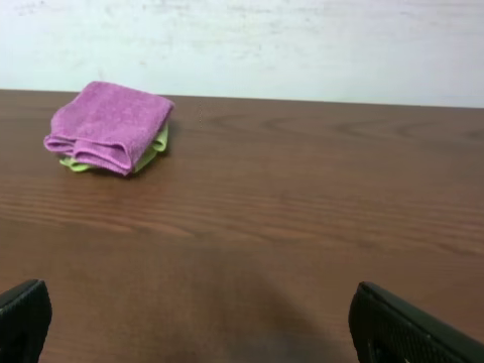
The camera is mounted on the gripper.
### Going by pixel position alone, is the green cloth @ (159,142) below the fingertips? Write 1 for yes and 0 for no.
0.

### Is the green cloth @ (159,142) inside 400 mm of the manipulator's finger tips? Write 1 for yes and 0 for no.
1

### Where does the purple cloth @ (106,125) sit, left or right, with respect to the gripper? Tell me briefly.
My answer: left.

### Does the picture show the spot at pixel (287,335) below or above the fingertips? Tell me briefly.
In the picture, the spot at pixel (287,335) is below the fingertips.

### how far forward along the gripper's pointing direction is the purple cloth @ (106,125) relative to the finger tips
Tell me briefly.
316 mm forward.

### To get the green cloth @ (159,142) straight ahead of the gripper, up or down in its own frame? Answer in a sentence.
Move the gripper down.

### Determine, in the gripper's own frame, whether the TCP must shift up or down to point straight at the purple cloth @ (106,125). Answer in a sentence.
Go down.

